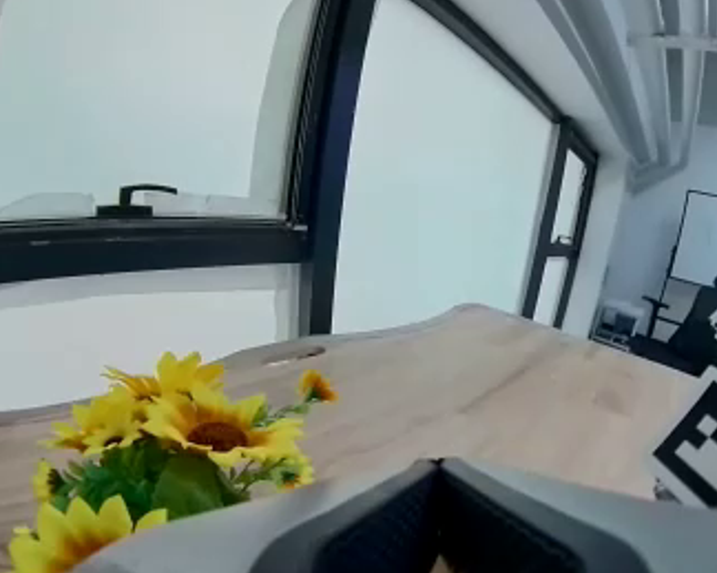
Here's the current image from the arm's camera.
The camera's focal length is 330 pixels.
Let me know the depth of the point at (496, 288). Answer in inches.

67.9 in.

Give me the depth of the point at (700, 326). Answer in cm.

141.8 cm.

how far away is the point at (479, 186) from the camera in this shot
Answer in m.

1.386 m.

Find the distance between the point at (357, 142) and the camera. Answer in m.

0.949 m.

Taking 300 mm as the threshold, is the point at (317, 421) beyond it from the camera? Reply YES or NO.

YES.

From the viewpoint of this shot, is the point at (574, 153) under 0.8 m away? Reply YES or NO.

NO.

